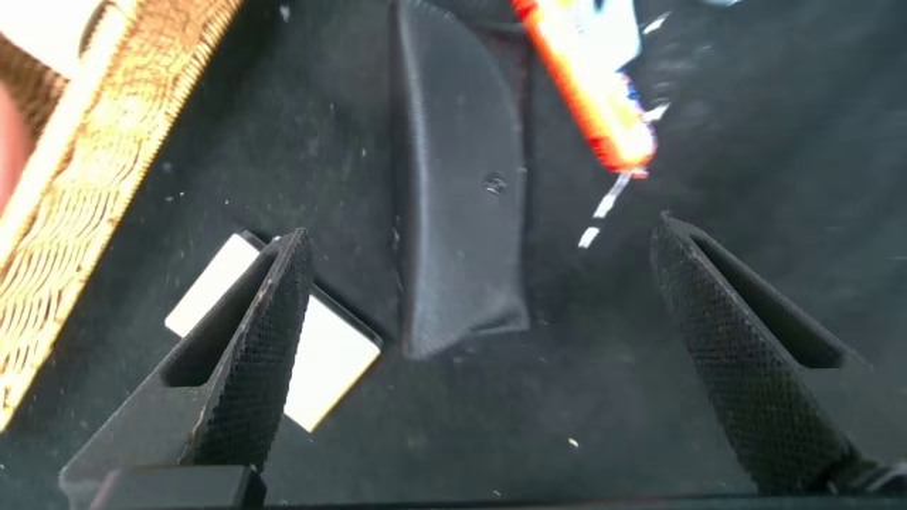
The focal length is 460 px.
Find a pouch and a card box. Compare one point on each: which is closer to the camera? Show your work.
Pouch: pixel (454, 213), depth: about 21.3 cm
Card box: pixel (319, 369), depth: about 24.4 cm
Compare the depths: 21.3 < 24.4
Answer: pouch
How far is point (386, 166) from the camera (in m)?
0.245
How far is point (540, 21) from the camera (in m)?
0.218
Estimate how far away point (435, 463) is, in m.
0.269
